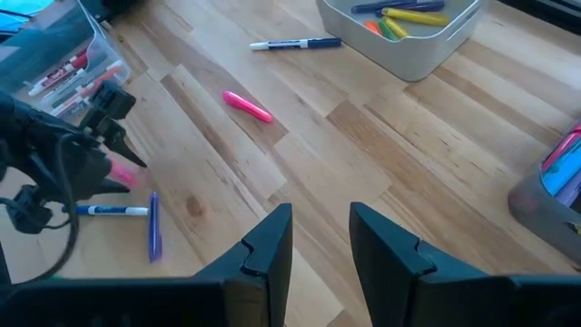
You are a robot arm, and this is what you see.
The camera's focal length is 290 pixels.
How far is the purple marker at pixel (156, 251) from the end effector fingertips? Give it in metres.

0.314 m

How far are the gripper fingertips from the red-capped marker at pixel (234, 100)? Give it in metres.

0.331 m

